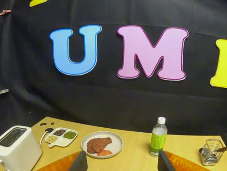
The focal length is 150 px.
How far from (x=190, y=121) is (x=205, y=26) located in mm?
612

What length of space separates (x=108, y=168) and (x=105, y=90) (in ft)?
1.554

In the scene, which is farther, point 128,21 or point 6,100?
point 6,100

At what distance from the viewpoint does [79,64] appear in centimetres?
81.7

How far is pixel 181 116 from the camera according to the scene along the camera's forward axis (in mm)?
745

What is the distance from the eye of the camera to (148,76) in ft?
2.409

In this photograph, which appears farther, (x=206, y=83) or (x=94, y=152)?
(x=206, y=83)

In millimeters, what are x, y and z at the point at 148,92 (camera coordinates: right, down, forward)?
(186, 41, 758)

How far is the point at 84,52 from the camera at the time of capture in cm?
79.0

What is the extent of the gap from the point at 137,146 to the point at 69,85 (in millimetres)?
557

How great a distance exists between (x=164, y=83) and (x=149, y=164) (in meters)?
0.458

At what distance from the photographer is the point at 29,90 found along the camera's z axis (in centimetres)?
99.4

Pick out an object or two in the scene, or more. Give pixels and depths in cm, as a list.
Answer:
- utensil (212, 152): 42.9 cm
- small compartment dish (61, 137): 71.2 cm
- green bottle (158, 136): 52.3 cm
- white toaster (16, 149): 39.0 cm

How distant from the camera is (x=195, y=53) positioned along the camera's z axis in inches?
25.10

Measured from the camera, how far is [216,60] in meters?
0.616

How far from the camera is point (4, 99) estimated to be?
97.2 centimetres

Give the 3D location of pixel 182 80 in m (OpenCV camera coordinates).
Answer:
(0.351, -0.036, 0.693)

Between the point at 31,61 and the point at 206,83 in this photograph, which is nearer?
the point at 206,83
